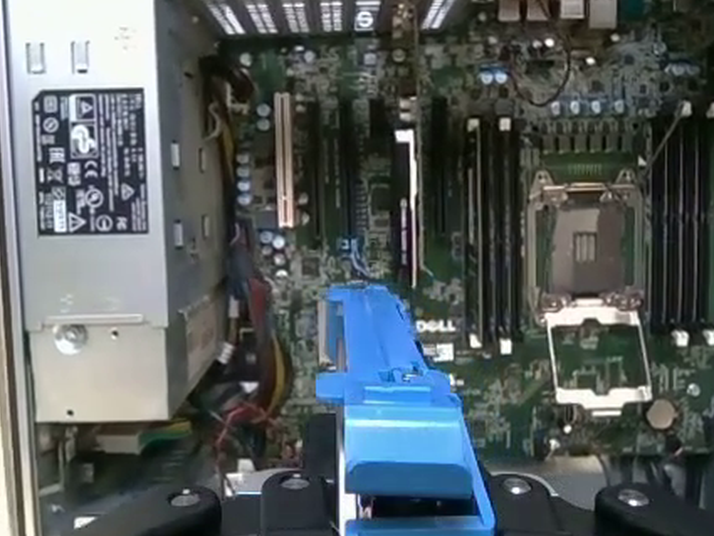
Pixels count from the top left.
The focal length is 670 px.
- the spot at x=26, y=103 vs the spot at x=504, y=288, which is further away
- the spot at x=504, y=288
- the motherboard at x=531, y=214 vs the spot at x=17, y=442, which is further away
- the motherboard at x=531, y=214
- the spot at x=276, y=429 vs the spot at x=91, y=98, which is further away
- the spot at x=276, y=429
- Distance of the spot at x=316, y=73 from camera < 0.19 m? (yes/no)
- no
- Work out how far the motherboard at x=531, y=214 is from the spot at x=17, y=442.
- 0.328 m
- Depth estimate for the spot at x=266, y=224, please.
- 0.442 m
